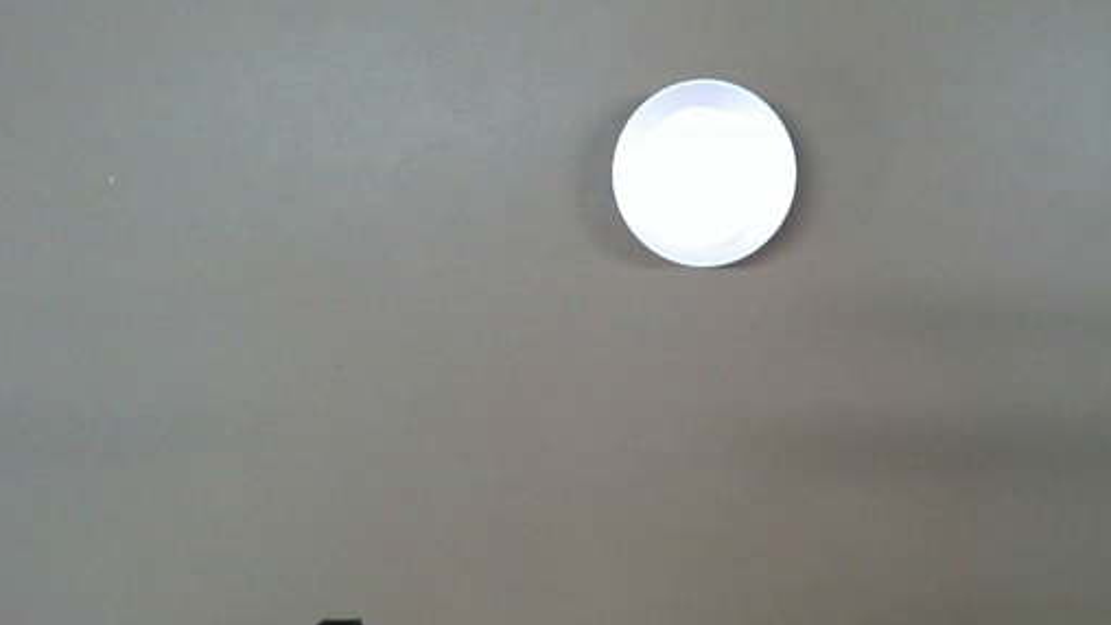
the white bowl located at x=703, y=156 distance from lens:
589 millimetres.
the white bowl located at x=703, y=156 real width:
121 millimetres.
